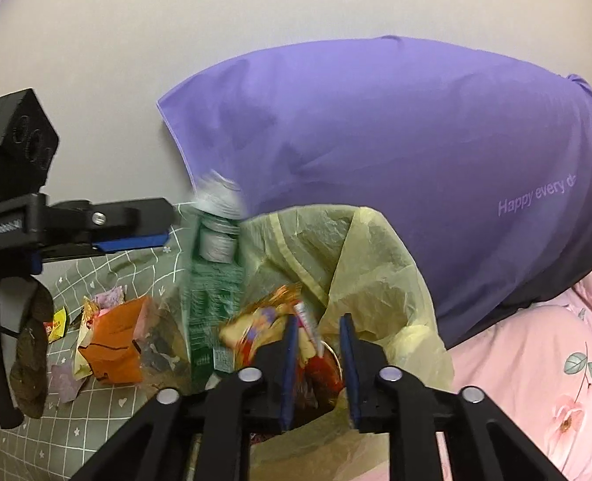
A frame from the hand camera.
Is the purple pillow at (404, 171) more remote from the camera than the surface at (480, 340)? no
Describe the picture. A robot gripper is over a yellowish bag holding a green bottle and colorful packaging, with wrappers on a checked cloth to the left and a purple cushion-like object behind.
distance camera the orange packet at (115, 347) 27.2 cm
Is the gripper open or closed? The gripper is open.
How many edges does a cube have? Twelve edges
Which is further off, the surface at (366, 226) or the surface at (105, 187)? the surface at (105, 187)
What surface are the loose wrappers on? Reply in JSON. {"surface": "fabric", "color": "grayish green", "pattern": "white grid lines"}
